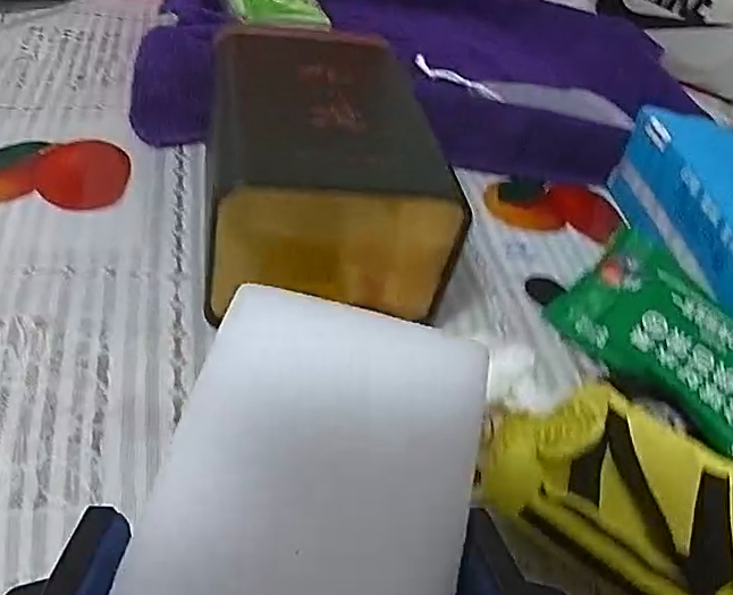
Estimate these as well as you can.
> Please compute the straight-line distance between the white sponge at x=298, y=534 and the spot at x=479, y=88.
34.1 cm
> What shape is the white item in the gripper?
A rectangular block
> Guess how far the white sponge at x=298, y=534 is from the lens.
10.3 cm
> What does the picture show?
A gripper holds a white block over a patterned tablecloth, with a dark box, a purple cloth, a blue box, a green packet and a yellow and black item around it.
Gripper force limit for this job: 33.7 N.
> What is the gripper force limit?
The gripper force limit is 33.7 N.
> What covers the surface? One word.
Tablecloth
> Find the distance between the spot at x=479, y=88 and the camera.
39.4 cm
